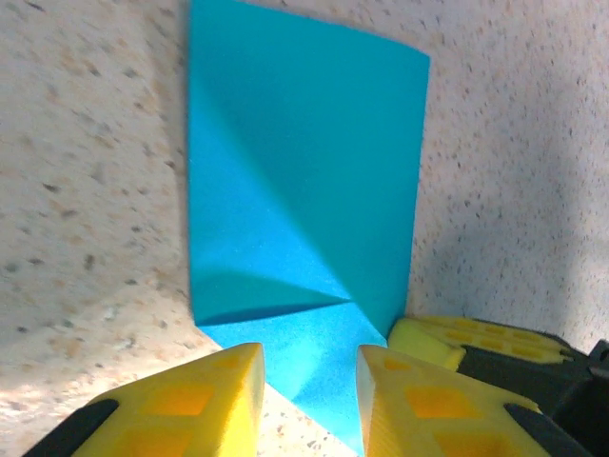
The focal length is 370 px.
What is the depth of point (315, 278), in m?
0.14
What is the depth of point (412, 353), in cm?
15.2
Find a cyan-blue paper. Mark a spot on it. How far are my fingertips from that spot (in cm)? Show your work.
Where the fingertips would meet: pixel (309, 364), depth ~ 9.3 cm
Cyan-blue paper: pixel (307, 107), depth ~ 13.3 cm
Ahead = object depth - fingertip depth = 13.3 - 9.3 = 4.0 cm
Right of the fingertips ~ 0.0 cm
Down from the fingertips ~ -7.8 cm
Distance = sqrt(ahead**2 + right**2 + down**2) = sqrt(4.0**2 + 0.0**2 + (-7.8)**2) = 8.8 cm
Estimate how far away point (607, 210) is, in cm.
28.2
